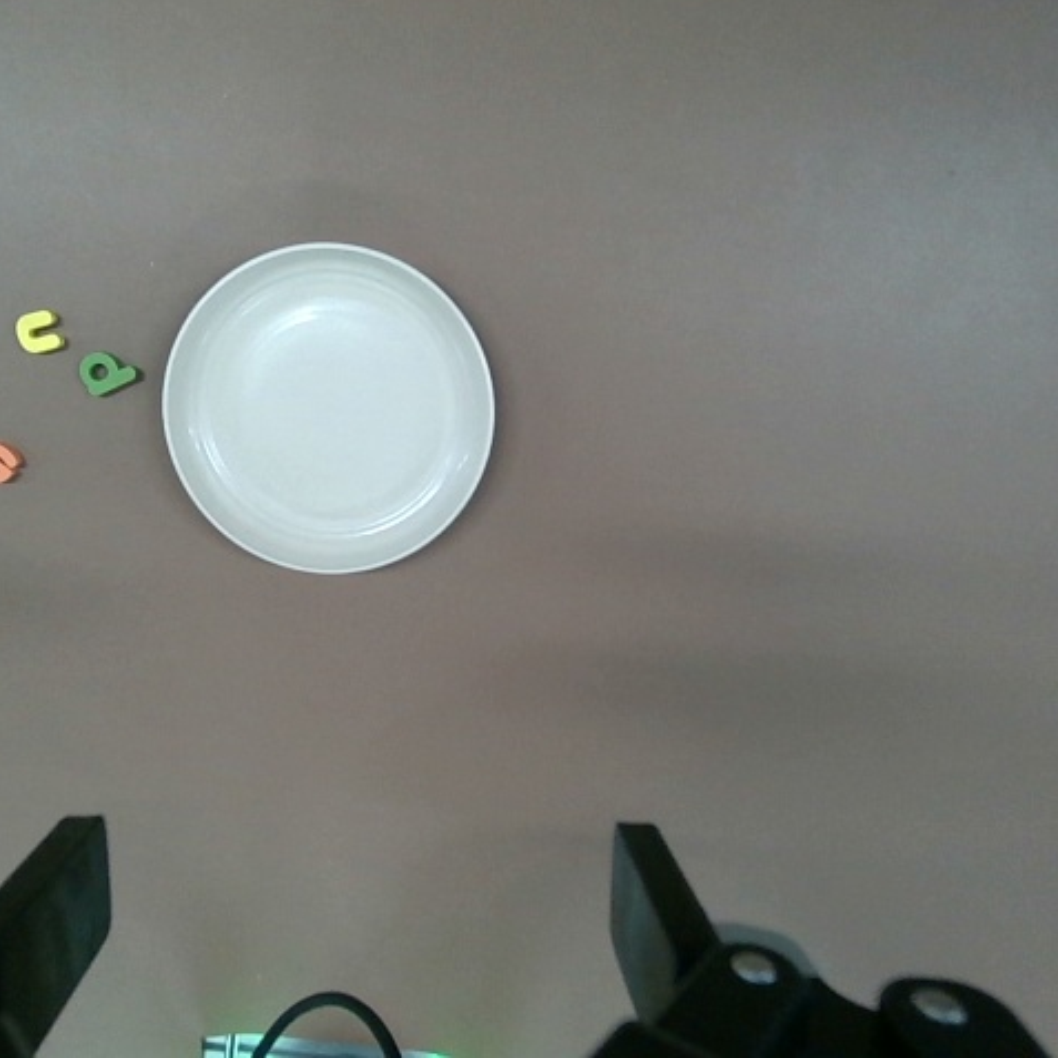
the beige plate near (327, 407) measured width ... 20.1 cm
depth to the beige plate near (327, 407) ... 53.4 cm
